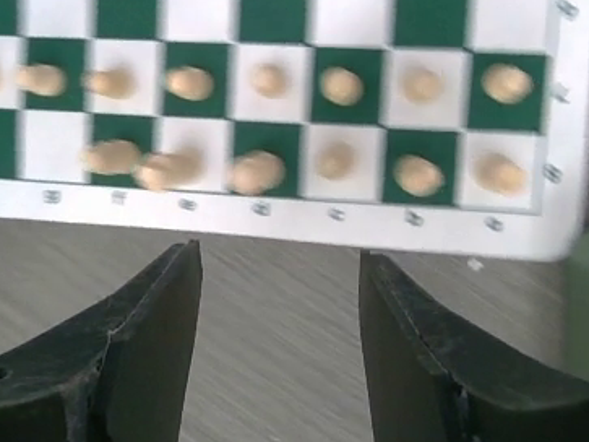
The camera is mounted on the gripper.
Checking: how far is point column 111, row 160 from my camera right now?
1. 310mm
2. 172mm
1.
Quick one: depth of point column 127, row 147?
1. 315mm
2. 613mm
1.
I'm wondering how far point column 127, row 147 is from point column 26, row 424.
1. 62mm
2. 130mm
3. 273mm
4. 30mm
3.
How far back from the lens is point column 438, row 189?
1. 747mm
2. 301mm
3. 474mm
2.
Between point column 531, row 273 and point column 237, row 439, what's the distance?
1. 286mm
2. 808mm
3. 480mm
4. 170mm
4.
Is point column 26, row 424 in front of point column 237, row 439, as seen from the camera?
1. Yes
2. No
1.
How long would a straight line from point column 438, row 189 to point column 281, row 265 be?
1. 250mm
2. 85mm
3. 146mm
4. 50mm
2.
